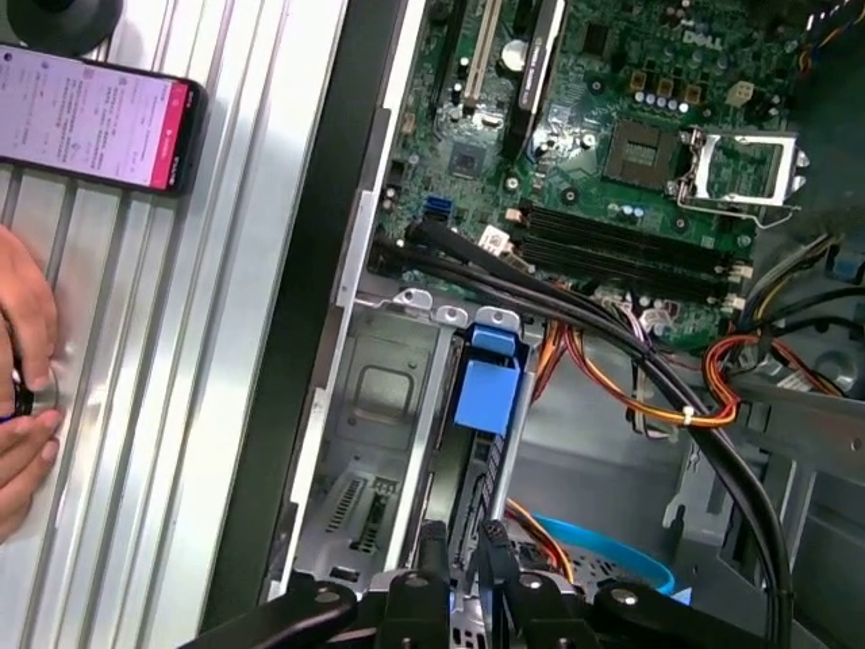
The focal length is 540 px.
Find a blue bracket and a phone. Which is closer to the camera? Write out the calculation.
Blue bracket: at (491, 384), depth ≈ 21.0 cm
Phone: at (100, 122), depth ≈ 35.5 cm
Comparison: 21.0 < 35.5
Closer: blue bracket
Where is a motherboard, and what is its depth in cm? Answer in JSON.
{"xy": [565, 127], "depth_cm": 34.9}
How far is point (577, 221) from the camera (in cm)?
34.4
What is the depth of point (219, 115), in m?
0.368
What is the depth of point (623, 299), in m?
0.334
